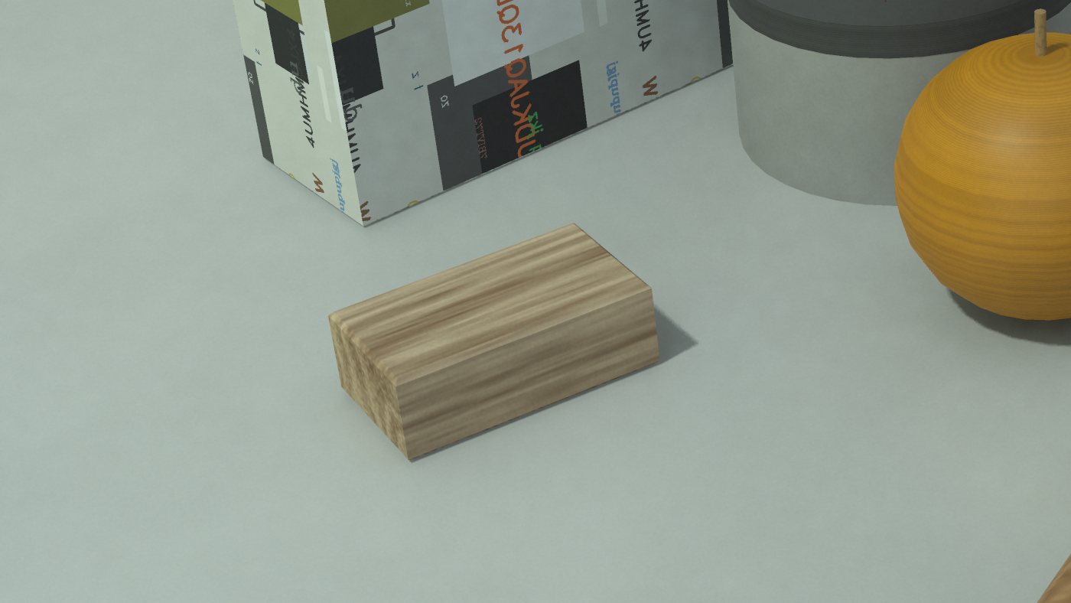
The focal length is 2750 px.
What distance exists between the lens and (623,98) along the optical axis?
0.717 m

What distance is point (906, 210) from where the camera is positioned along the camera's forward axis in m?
0.603

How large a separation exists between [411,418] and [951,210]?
0.124 m

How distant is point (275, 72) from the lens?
2.269ft

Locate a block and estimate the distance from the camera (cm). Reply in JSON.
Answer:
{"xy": [493, 339], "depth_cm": 59.4}

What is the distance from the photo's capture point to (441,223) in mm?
682

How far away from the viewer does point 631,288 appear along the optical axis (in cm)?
60.5

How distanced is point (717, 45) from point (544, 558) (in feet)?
0.693

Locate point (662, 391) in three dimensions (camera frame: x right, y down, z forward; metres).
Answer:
(0.028, 0.020, 0.607)

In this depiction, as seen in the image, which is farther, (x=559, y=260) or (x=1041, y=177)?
(x=559, y=260)

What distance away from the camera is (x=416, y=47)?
0.672m

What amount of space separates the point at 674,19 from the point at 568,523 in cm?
19.1

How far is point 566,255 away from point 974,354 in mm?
94

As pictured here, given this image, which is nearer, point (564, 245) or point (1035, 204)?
point (1035, 204)

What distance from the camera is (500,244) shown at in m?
0.670

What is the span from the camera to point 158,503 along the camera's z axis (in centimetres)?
59.4

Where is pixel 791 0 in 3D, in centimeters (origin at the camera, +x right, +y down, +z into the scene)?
(6.0, -7.1, 64.6)

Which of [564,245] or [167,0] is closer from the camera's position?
[564,245]
